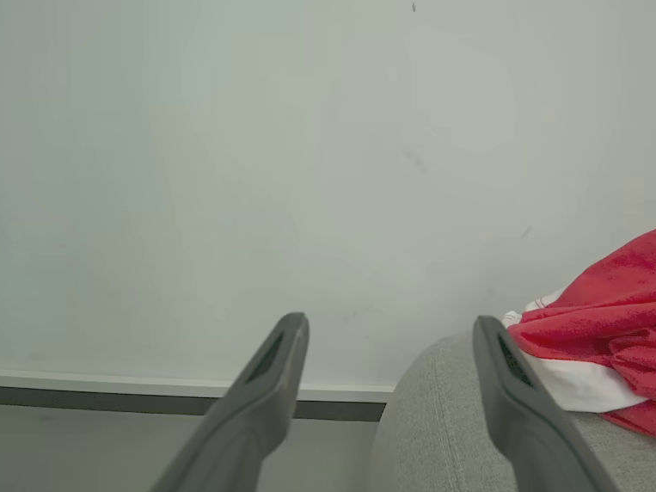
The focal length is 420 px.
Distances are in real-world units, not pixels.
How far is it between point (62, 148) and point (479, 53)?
0.50m

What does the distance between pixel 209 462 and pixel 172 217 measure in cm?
55.3

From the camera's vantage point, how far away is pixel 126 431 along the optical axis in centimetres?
66.2

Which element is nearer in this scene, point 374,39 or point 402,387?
point 402,387

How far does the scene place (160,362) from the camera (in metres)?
0.68

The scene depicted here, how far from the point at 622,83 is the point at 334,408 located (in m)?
0.61

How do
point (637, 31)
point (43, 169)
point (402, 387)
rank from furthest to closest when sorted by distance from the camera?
point (43, 169) > point (637, 31) > point (402, 387)

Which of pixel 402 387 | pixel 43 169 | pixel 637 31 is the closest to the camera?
pixel 402 387

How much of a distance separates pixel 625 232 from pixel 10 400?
0.98 m

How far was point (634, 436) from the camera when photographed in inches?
7.89

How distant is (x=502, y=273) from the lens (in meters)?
0.57

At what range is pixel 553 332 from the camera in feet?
0.76

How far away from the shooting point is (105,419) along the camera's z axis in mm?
686

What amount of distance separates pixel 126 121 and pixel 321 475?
52.6cm

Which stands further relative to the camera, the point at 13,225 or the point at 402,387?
the point at 13,225

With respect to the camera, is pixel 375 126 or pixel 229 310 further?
pixel 229 310

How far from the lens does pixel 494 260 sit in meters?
0.56

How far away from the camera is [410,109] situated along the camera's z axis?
0.51 meters

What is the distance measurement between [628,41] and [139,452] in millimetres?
837

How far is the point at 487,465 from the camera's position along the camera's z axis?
0.21 meters

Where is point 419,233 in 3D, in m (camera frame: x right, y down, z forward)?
(0.121, -0.017, 0.561)

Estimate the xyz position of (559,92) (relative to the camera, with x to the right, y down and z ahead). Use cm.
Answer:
(27.0, -18.3, 48.0)

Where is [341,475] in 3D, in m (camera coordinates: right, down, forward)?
(0.016, 0.335, 0.581)
